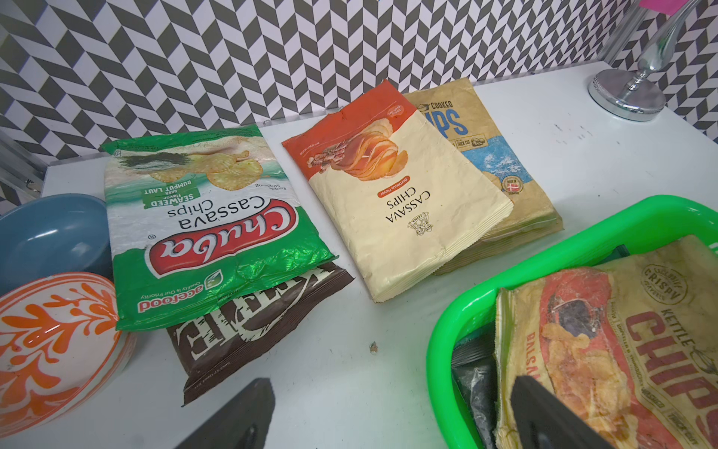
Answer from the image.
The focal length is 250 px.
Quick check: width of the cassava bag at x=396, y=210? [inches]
7.5
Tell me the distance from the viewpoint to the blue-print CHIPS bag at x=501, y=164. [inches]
14.8
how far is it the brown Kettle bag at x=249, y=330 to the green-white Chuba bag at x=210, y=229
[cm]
11.4
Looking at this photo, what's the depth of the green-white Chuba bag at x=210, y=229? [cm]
27.4
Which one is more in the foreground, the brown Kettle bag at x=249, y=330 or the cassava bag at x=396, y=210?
brown Kettle bag
